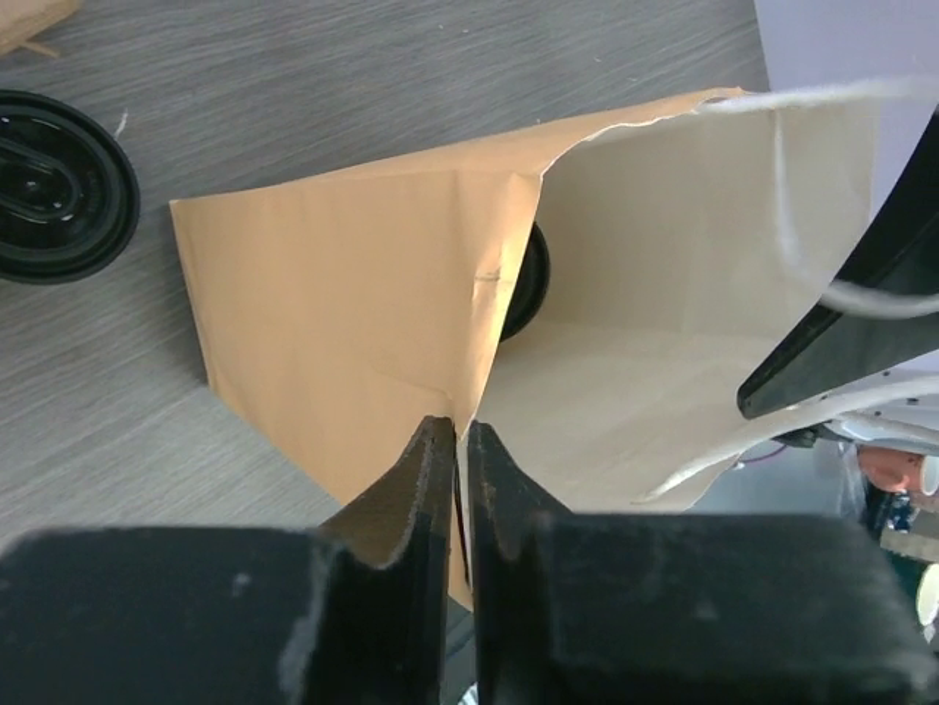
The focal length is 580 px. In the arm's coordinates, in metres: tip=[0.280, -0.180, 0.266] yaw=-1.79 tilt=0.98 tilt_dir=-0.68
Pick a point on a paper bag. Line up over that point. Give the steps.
Paper bag: pixel (349, 290)
Where the gripper would land: (408, 414)
Error right in the image: about -0.010 m
Error up in the image: about 0.037 m
Image right, in the arm's axes = (cos(yaw), sin(yaw)) = (cos(-1.79), sin(-1.79)) = (-0.217, -0.976)
Image up, in the arm's axes = (-sin(yaw), cos(yaw)) = (0.976, -0.217)
Move = error right * image right + error up * image up = -0.010 * (-0.217, -0.976) + 0.037 * (0.976, -0.217) = (0.038, 0.002) m
Target = tip + move = (0.280, -0.180) + (0.038, 0.002) = (0.318, -0.178) m
Distance to move = sqrt(0.038^2 + 0.002^2) = 0.038 m
Lined up to begin with (within 0.02 m)? 0.038 >= 0.02, so no
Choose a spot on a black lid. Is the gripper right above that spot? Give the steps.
Black lid: pixel (69, 194)
Where the gripper would land: (408, 414)
Error right in the image: about -0.085 m
Error up in the image: about 0.090 m
Image right, in the arm's axes = (cos(yaw), sin(yaw)) = (cos(-1.79), sin(-1.79)) = (-0.217, -0.976)
Image up, in the arm's axes = (-sin(yaw), cos(yaw)) = (0.976, -0.217)
Move = error right * image right + error up * image up = -0.085 * (-0.217, -0.976) + 0.090 * (0.976, -0.217) = (0.106, 0.063) m
Target = tip + move = (0.280, -0.180) + (0.106, 0.063) = (0.386, -0.117) m
Distance to move = sqrt(0.106^2 + 0.063^2) = 0.123 m
Lined up (within 0.02 m)? 0.123 >= 0.02, so no
